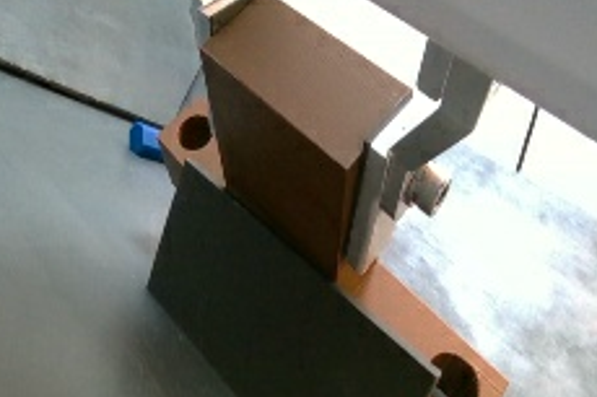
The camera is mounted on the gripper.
**Question:** What is the depth value of the block at column 294, row 110?
**Answer:** About 0.115 metres from the camera.

**Question:** To pick up the block at column 294, row 110, how wide is it across?
**Answer:** 0.059 metres wide.

